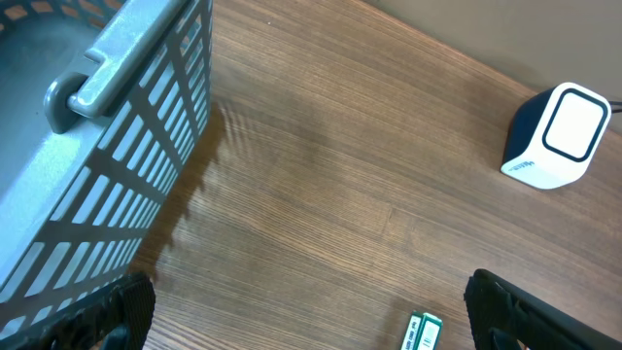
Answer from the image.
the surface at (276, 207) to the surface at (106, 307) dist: 31.1 cm.
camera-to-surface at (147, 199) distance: 25.7 cm.
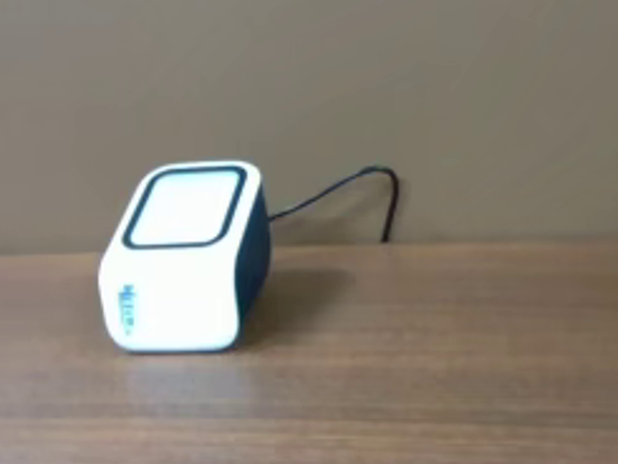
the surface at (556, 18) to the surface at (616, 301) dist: 19.8 cm.
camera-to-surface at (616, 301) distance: 50.5 cm.
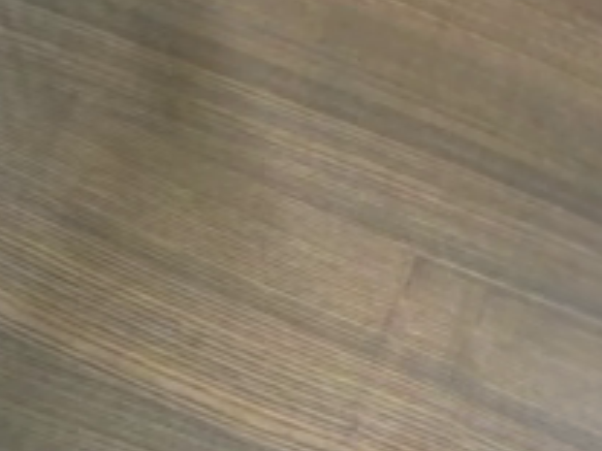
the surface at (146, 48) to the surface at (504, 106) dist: 17.0 cm.
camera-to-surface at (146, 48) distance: 40.6 cm.
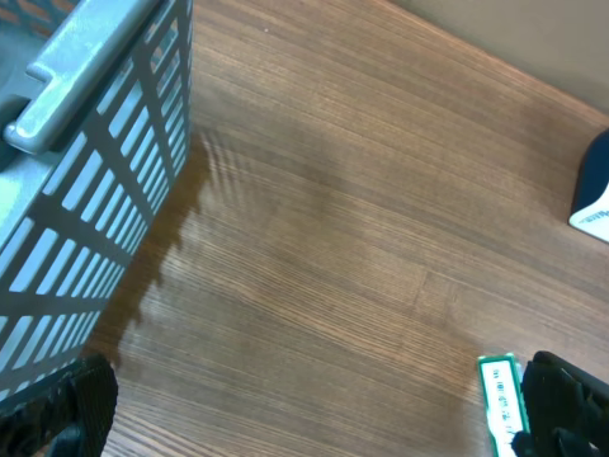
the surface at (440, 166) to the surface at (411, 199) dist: 5.3 cm.
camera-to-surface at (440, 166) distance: 43.8 cm.
